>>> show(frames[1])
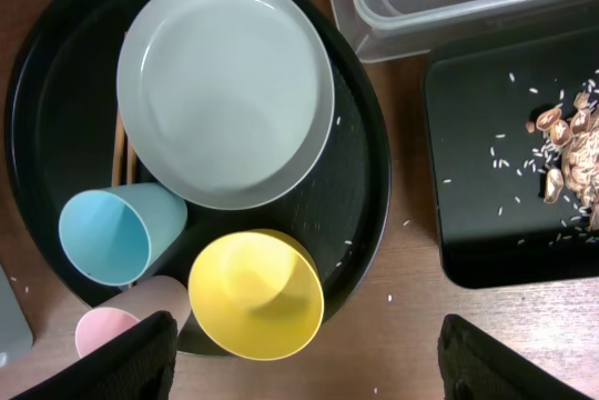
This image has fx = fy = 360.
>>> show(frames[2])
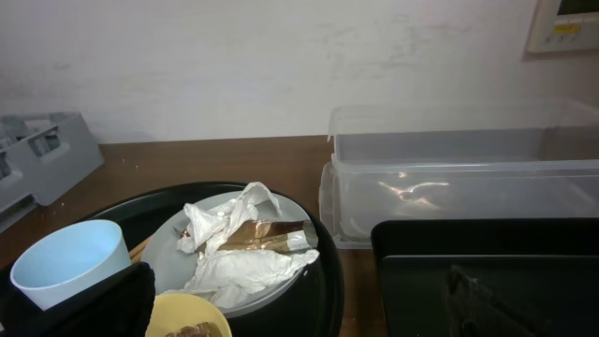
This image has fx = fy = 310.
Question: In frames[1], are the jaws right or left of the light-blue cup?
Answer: right

